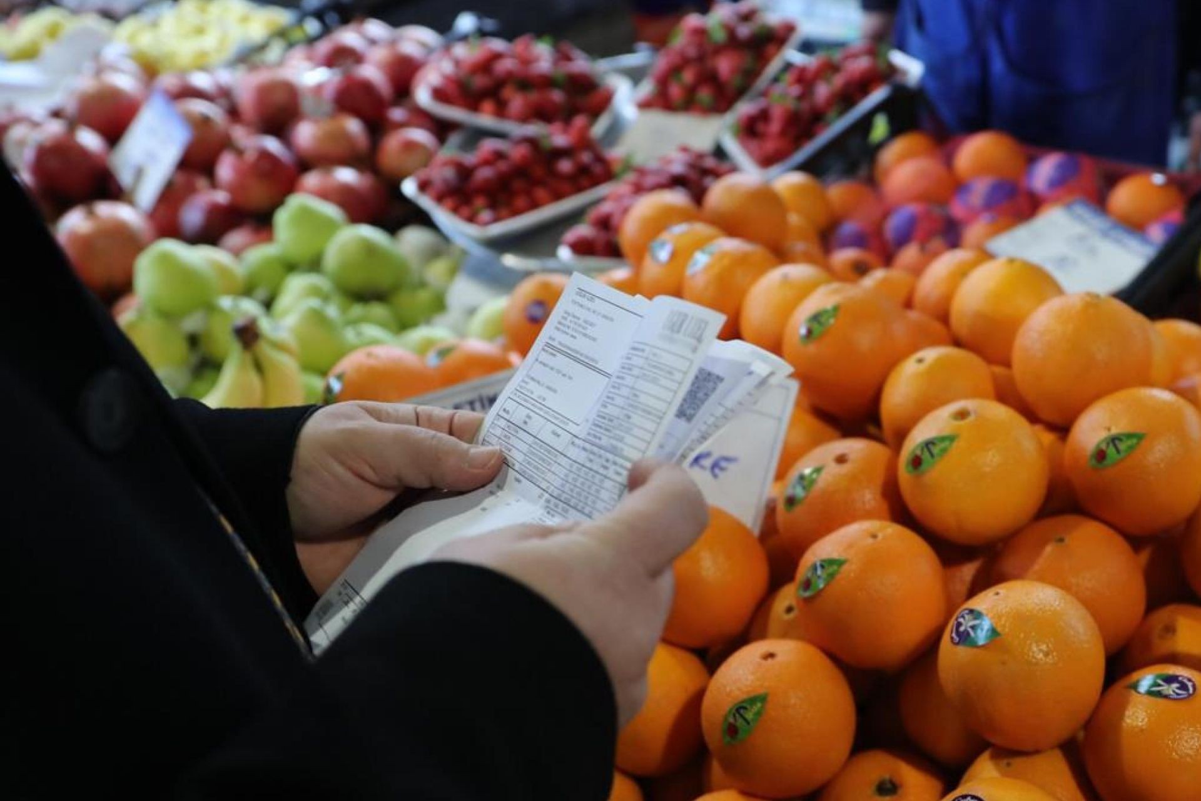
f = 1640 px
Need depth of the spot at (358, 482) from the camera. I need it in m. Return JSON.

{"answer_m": 0.821}

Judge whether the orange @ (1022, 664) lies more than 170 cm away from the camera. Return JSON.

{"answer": false}

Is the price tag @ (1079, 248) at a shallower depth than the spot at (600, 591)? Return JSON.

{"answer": false}

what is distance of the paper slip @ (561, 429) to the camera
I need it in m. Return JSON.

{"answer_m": 0.775}

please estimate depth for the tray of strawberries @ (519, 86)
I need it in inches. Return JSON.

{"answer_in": 67.1}

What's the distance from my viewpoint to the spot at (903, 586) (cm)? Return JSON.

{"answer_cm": 85.7}

